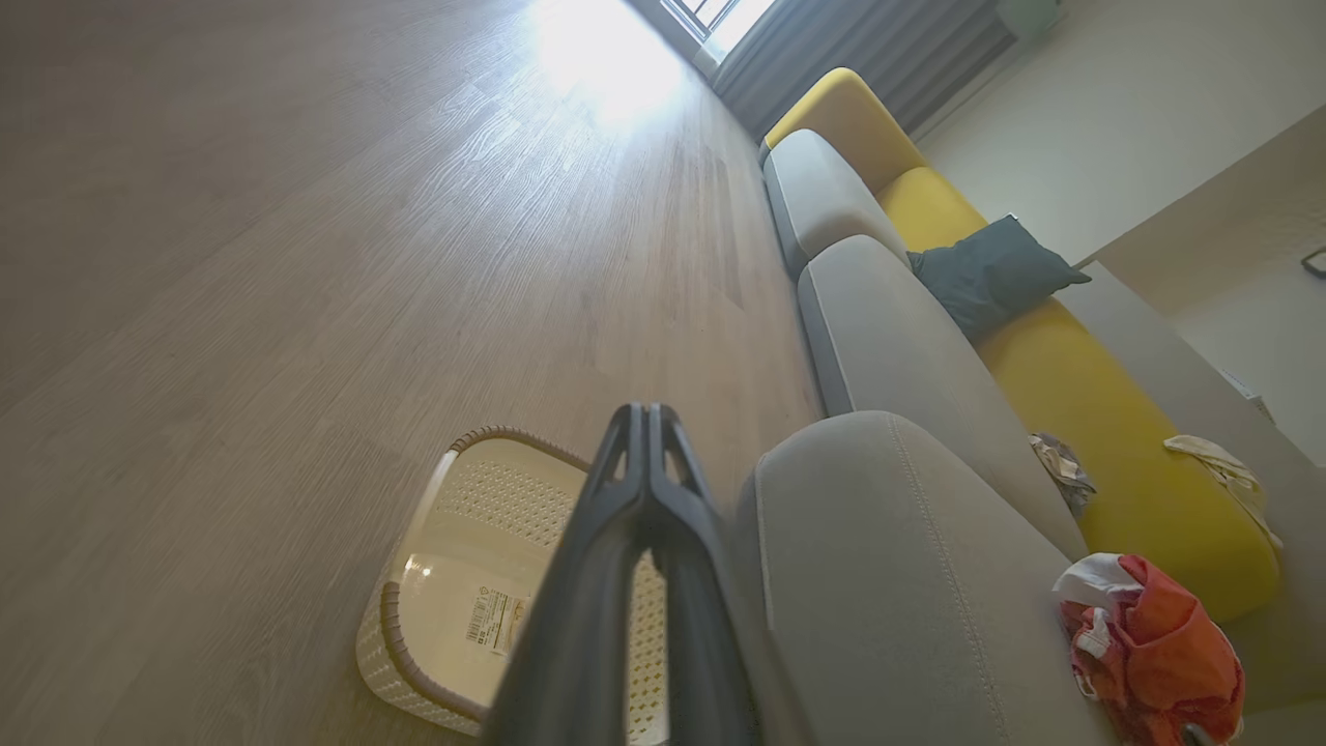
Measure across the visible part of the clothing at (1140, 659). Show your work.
True span ≈ 14.2 cm
Edge pixels: (1089, 699), (1205, 611)
Span in pixels = sqrt((1205 - 1089)^2 + (699 - 611)^2) = 146 px
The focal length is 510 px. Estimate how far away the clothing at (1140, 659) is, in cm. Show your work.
Distance from the camera = focal length * true span / span in pixels = 510 * 14.2 / 146 = 49.6 cm
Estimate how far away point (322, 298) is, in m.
0.58
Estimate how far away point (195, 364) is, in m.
0.45
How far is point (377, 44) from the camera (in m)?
0.94
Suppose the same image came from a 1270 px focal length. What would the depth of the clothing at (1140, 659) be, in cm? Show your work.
Distance from the camera = focal length * true span / span in pixels = 1270 * 14.2 / 146 = 123.5 cm
